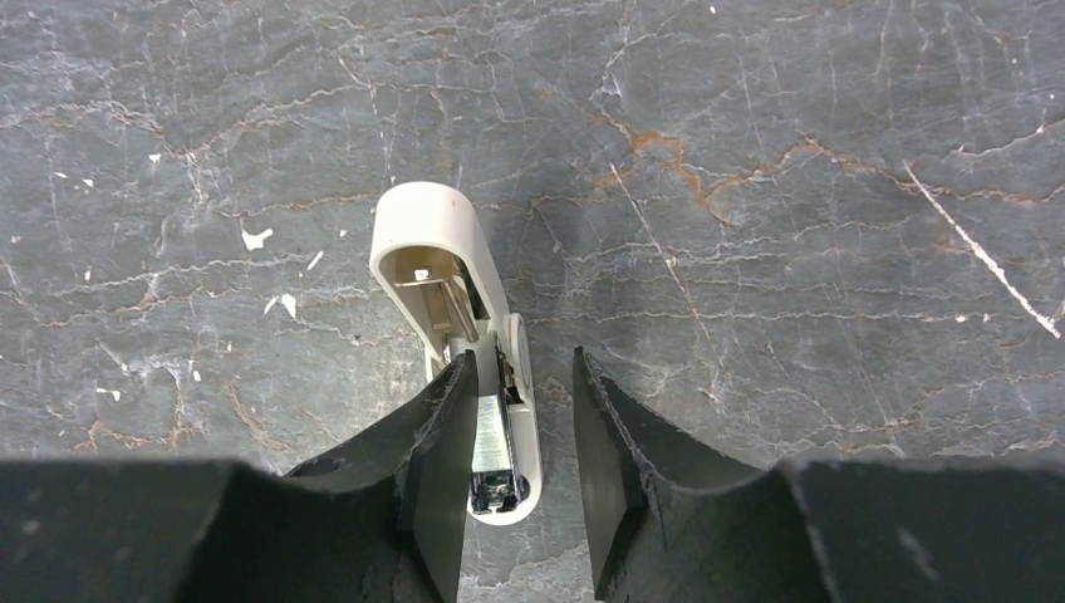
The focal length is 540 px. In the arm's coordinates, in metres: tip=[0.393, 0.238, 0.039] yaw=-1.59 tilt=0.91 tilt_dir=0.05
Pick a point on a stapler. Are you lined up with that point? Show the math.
Stapler: at (431, 256)
Going straight down, the gripper lands at: (525, 363)
Offset right in the picture ~ -0.016 m
Offset up in the picture ~ 0.026 m
Picture right, in the arm's axes = (cos(yaw), sin(yaw)) = (cos(-1.59), sin(-1.59)) = (-0.019, -1.000)
Picture up, in the arm's axes = (-sin(yaw), cos(yaw)) = (1.000, -0.019)
Move = offset right * picture right + offset up * picture up = -0.016 * (-0.019, -1.000) + 0.026 * (1.000, -0.019) = (0.026, 0.016) m
New position = tip + move = (0.393, 0.238) + (0.026, 0.016) = (0.419, 0.254) m
Distance to move = sqrt(0.026**2 + 0.016**2) = 0.031 m
Lined up (within 0.02 m)? 0.031 >= 0.02, so no
